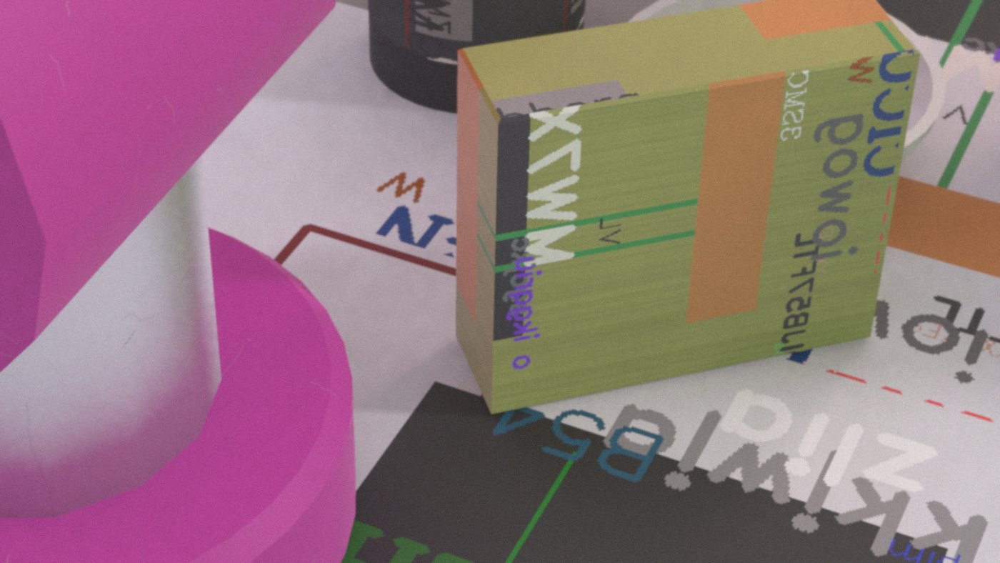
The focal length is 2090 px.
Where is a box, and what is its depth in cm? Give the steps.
Location: (675, 193)
Opposite edges: (456, 234), (900, 164)
Size in the image = √((900 − 456)² + (234 − 164)²) = 449 px
True size ≈ 9.3 cm
Distance = focal length × true size ÷ size in the image = 2090 × 9.3 ÷ 449 = 43.3 cm
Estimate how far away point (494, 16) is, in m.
0.51
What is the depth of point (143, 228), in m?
0.34
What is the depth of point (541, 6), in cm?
51.1
